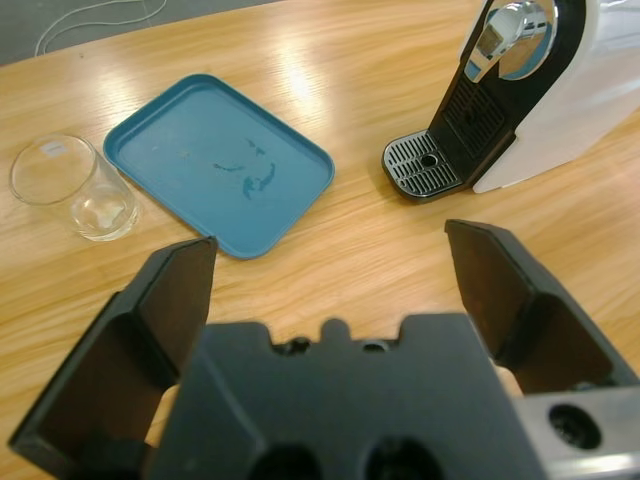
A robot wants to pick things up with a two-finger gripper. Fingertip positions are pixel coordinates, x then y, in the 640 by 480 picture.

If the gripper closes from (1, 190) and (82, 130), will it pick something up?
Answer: No

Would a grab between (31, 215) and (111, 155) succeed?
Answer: Yes

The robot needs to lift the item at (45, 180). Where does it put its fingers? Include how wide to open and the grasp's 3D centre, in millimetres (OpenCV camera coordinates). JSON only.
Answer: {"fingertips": [[33, 221], [113, 154]], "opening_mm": 90, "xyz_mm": [-230, -67, 268]}

